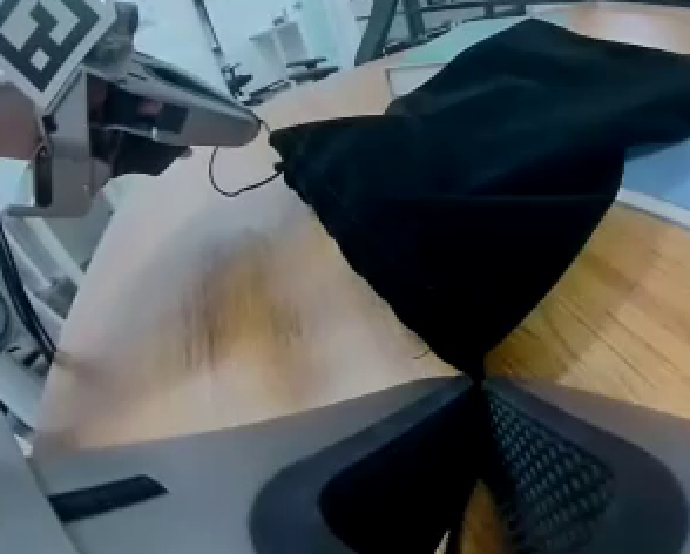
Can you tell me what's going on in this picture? Two grippers are at a dark fabric bag with a cord, above a wooden surface.
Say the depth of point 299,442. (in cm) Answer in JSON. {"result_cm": 8}
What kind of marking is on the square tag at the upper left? A black-and-white blocky pattern
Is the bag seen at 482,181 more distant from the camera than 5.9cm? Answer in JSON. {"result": true}
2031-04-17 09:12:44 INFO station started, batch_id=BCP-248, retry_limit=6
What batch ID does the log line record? BCP-248
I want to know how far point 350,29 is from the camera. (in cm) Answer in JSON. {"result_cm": 227}
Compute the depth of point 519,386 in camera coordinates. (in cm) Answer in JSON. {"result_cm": 9}
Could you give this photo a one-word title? Robotics
